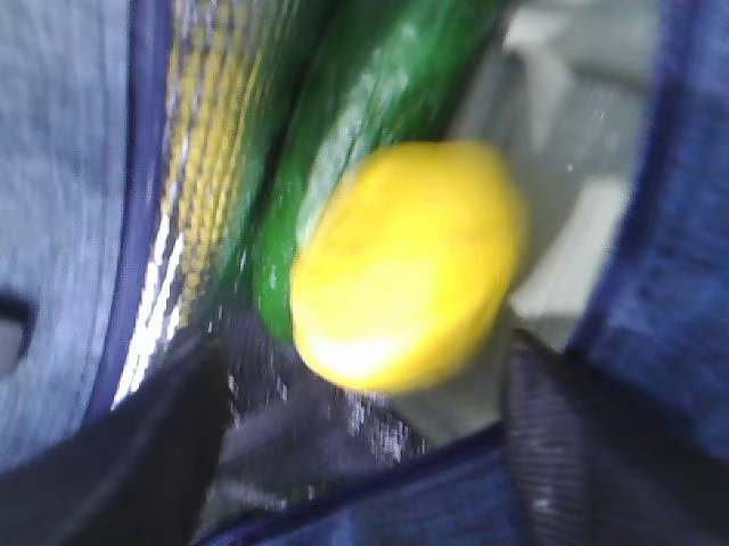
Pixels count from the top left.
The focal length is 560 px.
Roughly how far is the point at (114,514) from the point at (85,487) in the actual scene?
9 mm

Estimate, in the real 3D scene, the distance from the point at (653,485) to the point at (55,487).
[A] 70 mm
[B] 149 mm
A

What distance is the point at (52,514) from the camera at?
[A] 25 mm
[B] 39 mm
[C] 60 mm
C

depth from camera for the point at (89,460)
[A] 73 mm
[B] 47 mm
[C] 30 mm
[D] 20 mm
A

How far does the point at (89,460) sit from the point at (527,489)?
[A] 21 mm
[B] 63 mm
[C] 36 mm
B

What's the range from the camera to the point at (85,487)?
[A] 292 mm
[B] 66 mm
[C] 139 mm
B

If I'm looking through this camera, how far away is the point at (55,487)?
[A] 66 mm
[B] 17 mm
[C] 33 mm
A

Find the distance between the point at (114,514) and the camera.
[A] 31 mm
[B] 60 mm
B

